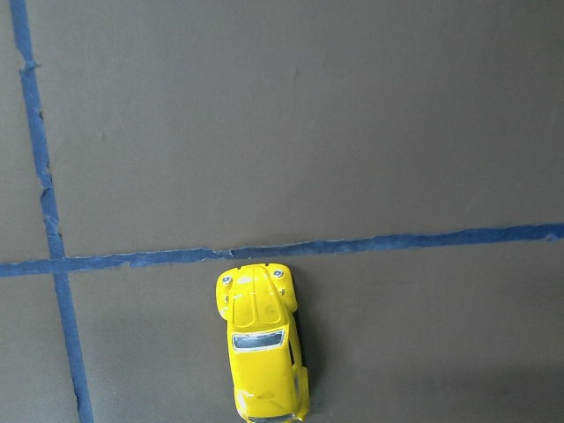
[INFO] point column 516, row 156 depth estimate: 24.3 cm
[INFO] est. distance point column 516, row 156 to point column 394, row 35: 10.2 cm
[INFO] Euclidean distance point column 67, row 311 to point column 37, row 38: 17.3 cm
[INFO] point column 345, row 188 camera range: 25.1 cm
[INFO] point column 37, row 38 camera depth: 24.8 cm
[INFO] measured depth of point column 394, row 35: 23.8 cm
